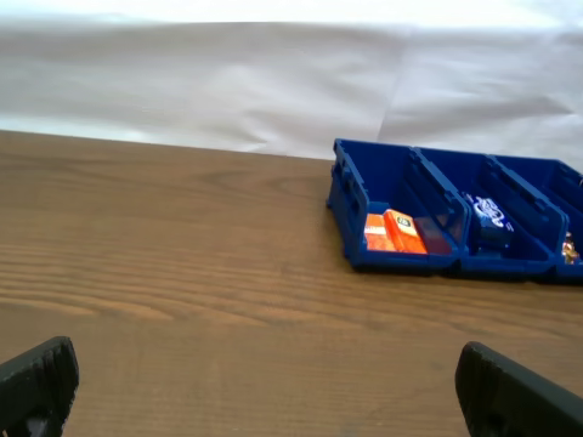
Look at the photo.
how much deeper in the frame is the spot at pixel (222, 30) than the spot at pixel (216, 386)
Measure in inches. A rough figure will do. Don't use digits. nine inches
Figure out whether the spot at pixel (530, 147) or the spot at pixel (199, 315) is nearer the camera. the spot at pixel (199, 315)
farther from camera: the spot at pixel (241, 146) than the spot at pixel (84, 194)? True or false? true
I'd like the distance from the camera to the spot at pixel (332, 71). Measure in inches. A rough figure will do. Don't use digits. twenty-one inches
How far is it from the spot at pixel (241, 146) over to the spot at pixel (222, 30), in inches? A rough figure will do. Don't use digits. six inches
